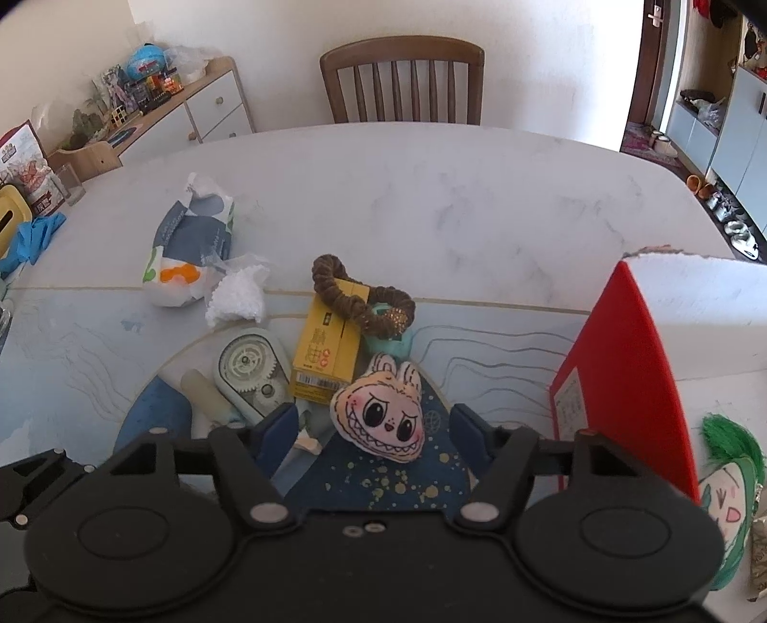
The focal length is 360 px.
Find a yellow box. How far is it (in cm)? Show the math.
Pixel: (329, 344)
Edges: (313, 401), (338, 316)
Size in pixels = √((338 - 313)² + (401 - 316)²) = 89 px
True size ≈ 4.9 cm
Distance = focal length · true size / size in pixels = 360 · 4.9 / 89 = 19.8 cm
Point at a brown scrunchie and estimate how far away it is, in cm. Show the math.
Pixel: (389, 325)
Edges: (312, 275), (408, 326)
Size in pixels = √((408 - 312)² + (326 - 275)²) = 109 px
True size ≈ 6.1 cm
Distance = focal length · true size / size in pixels = 360 · 6.1 / 109 = 20.1 cm
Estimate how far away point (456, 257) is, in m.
0.264
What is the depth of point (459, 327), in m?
0.229
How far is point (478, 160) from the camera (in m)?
0.343
